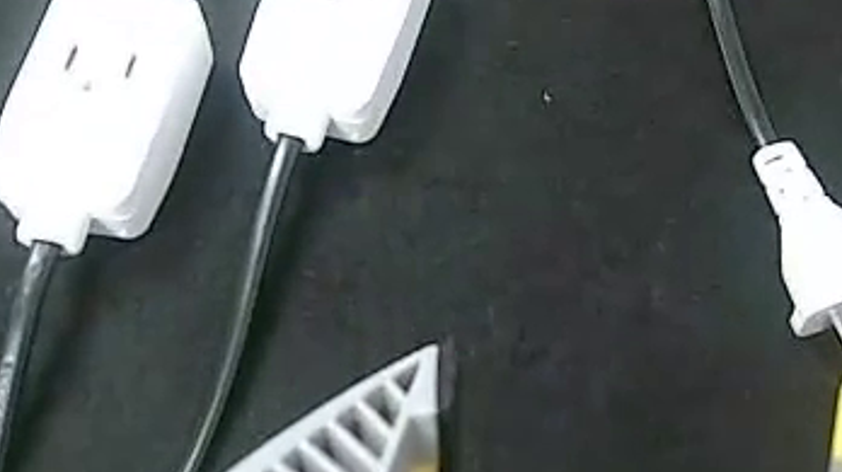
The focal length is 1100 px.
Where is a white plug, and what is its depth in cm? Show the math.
Position in the image: (100, 112)
Endpoints: (13, 87), (182, 146)
Size in pixels = √((182 - 13)² + (146 - 87)²) = 179 px
Real size ≈ 3.3 cm
Depth = focal length · real size / size in pixels = 1100 · 3.3 / 179 = 20.3 cm
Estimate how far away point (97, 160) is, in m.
0.206
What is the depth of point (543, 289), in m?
0.217
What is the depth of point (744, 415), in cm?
20.7
